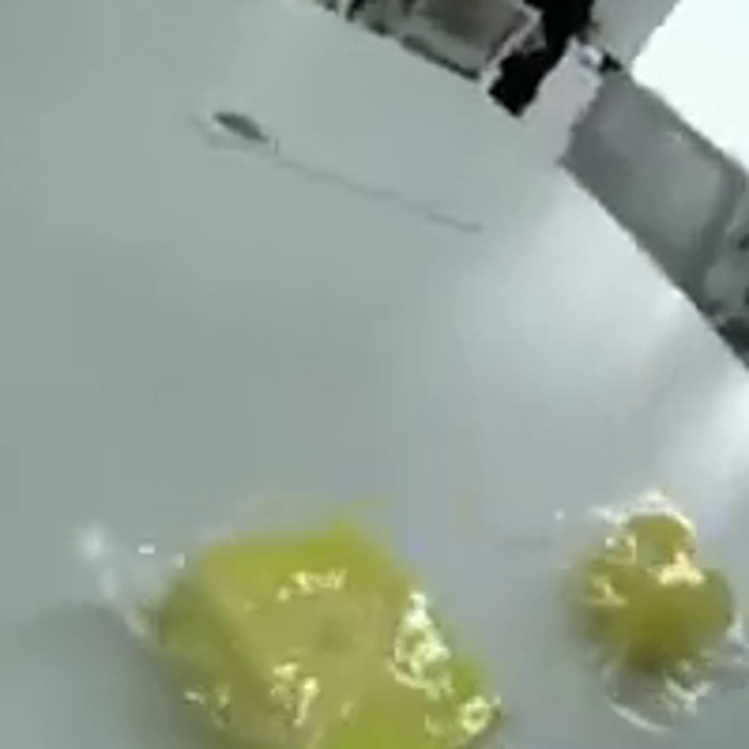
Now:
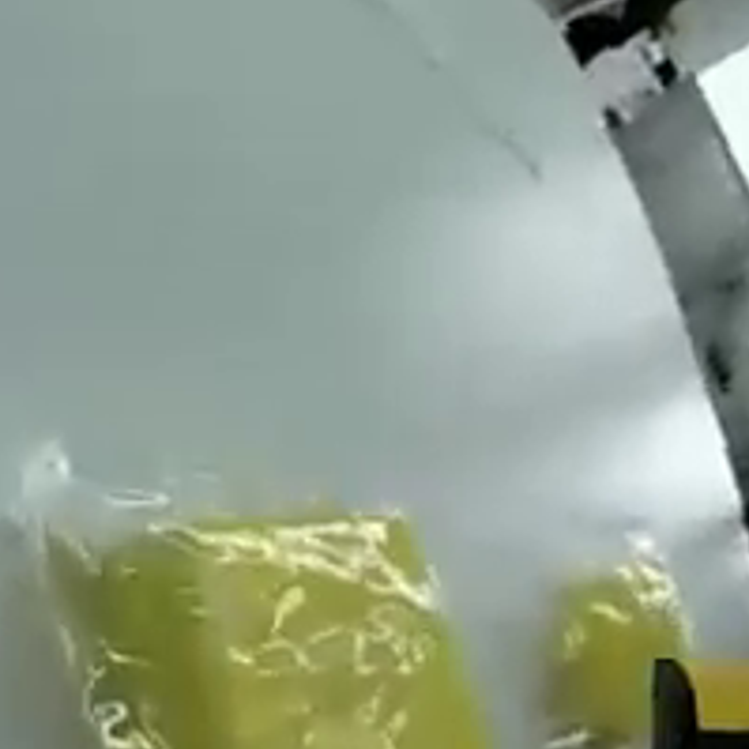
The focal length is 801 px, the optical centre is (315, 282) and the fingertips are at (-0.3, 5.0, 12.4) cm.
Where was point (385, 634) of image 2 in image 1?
[373, 599]
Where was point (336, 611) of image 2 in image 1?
[334, 582]
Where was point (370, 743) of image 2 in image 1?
[384, 669]
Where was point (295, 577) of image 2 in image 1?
[293, 566]
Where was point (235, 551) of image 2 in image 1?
[239, 560]
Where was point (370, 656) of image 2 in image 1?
[363, 615]
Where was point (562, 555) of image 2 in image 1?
[587, 530]
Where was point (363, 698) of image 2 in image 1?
[364, 642]
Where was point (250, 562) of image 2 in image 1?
[253, 567]
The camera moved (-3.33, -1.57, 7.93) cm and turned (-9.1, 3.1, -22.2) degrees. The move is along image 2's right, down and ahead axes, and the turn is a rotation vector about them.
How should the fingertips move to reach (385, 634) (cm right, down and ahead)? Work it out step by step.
Match in image 1: (373, 599)
Lens distortion: noticeable, but triangulation still works here
With the camera's turn undone = (373, 599) rotated by (9.1, -3.1, 22.2) degrees = (234, 453)
Disparity in y = 453 - 634 = -181 px
Pixels from centre = 453 - 282 = 171 px
Depth = (focal length * move down - pixels from centre * move ahead) / disparity = (801 * (-1.57) - 171 * 7.93) / (-181) = (-1257.57 - 1356.03) / (-181) = -2613.6 / (-181) = 14.4 cm
Right of the camera ~ 1.4 cm
Down from the camera ~ 6.9 cm
Offset = (right, down, depth) - fingertips = (1.4, 6.9, 14.4) - (-0.3, 5.0, 12.4) = (1.7, 1.9, 2.0) cm
Would closing now pinch that exact spot? no
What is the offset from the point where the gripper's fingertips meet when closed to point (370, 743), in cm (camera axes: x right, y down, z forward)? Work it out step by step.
Match in image 1: (384, 669)
Lens distortion: noticeable, but triangulation still works here
With the camera's turn undone = (384, 669) rotated by (9.1, -3.1, 22.2) degrees = (220, 515)
Disparity in y = 515 - 743 = -228 px
Pixels from centre = 515 - 282 = 233 px
Depth = (focal length * move down - pixels from centre * move ahead) / disparity = (801 * (-1.57) - 233 * 7.93) / (-228) = (-1257.57 - 1847.69) / (-228) = -3105.26 / (-228) = 13.6 cm
Right of the camera ~ 1.1 cm
Down from the camera ~ 8.9 cm
Offset = (right, down, depth) - fingertips = (1.1, 8.9, 13.6) - (-0.3, 5.0, 12.4) = (1.4, 3.9, 1.2) cm
Would closing now pinch that exact spot? no
